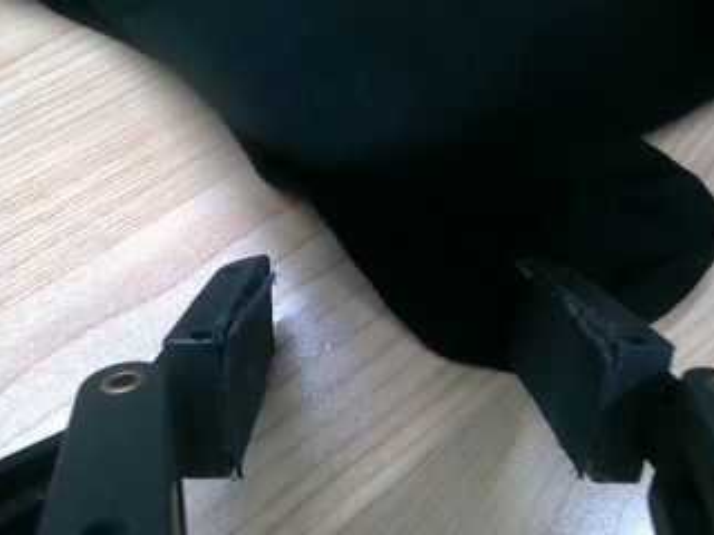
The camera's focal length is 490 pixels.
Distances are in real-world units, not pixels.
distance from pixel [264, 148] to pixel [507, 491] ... 10.1 cm
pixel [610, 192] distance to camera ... 11.4 cm
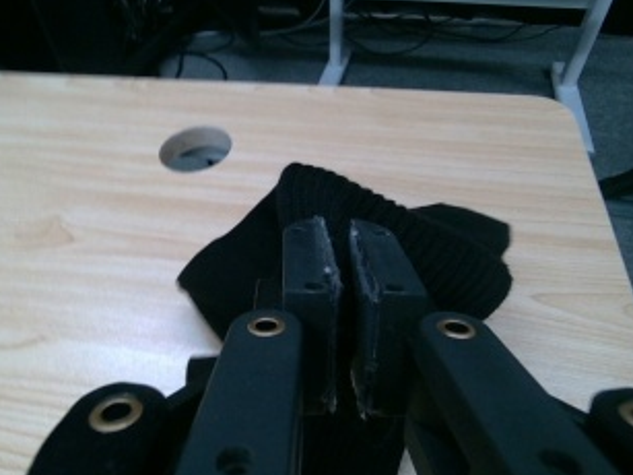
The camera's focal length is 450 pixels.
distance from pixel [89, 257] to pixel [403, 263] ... 21.3 cm
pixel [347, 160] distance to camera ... 28.8 cm
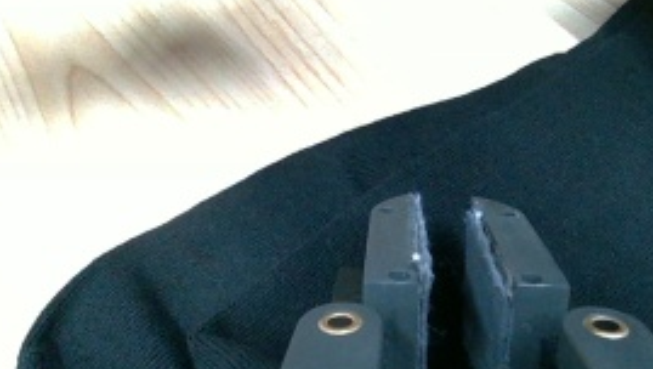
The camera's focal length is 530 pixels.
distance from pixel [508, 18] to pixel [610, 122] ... 5.2 cm
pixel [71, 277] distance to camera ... 12.5 cm
